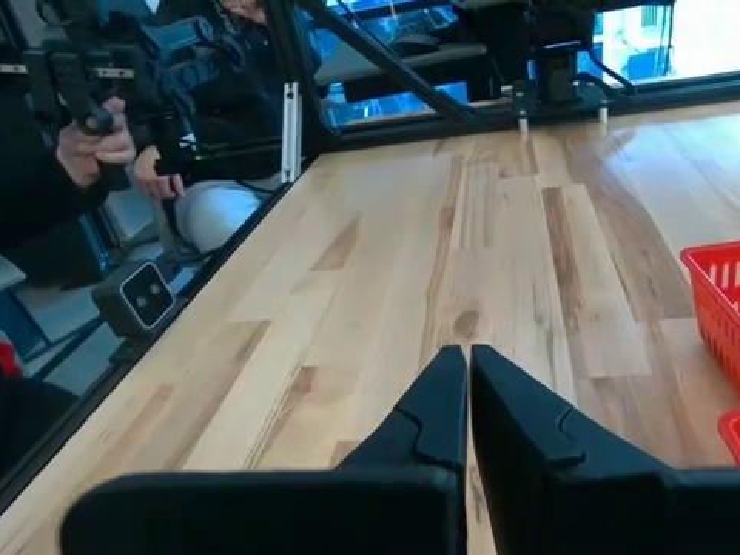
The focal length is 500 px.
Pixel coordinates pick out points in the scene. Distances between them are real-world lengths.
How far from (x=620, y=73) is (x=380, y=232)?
0.477 metres

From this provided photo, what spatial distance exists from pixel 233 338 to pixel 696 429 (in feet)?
0.935

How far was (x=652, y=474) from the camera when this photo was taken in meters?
0.035

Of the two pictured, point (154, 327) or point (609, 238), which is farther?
point (154, 327)

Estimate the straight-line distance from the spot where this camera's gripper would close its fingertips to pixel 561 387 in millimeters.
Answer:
174

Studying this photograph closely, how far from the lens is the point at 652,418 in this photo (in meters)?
0.227

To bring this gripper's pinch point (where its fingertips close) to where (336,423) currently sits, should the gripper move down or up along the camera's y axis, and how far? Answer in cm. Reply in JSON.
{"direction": "down", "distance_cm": 5.9}

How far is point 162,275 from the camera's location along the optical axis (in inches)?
17.95

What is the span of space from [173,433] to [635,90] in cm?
65.4

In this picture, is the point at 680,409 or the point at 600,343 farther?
the point at 600,343

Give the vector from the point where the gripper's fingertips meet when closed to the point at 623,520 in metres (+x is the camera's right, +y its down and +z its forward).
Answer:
(-0.002, 0.002, -0.067)

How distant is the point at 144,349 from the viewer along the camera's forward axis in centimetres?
37.7

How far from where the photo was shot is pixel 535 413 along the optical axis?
70mm

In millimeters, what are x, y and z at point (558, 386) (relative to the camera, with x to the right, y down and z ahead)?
(101, 58, 258)

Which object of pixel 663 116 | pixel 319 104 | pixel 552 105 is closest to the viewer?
pixel 663 116

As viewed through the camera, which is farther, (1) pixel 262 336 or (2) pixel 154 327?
(2) pixel 154 327

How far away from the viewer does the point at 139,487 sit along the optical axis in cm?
3.7

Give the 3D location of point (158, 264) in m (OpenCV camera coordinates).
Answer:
(-0.180, -0.011, 0.452)

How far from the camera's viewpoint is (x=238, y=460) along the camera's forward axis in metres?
0.266

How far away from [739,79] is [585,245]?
17.65 inches

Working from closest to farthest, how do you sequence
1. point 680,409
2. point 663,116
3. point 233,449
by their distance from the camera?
1. point 680,409
2. point 233,449
3. point 663,116

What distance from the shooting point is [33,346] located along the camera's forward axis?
2090 mm

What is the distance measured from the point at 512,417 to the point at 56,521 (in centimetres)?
27.3

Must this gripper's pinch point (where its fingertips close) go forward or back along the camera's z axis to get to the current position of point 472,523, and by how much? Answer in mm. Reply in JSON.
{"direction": "forward", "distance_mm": 99}

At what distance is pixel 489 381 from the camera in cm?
8.4

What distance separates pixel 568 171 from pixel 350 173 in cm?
24.3

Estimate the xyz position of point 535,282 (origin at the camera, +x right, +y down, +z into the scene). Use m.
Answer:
(0.117, 0.004, 0.340)
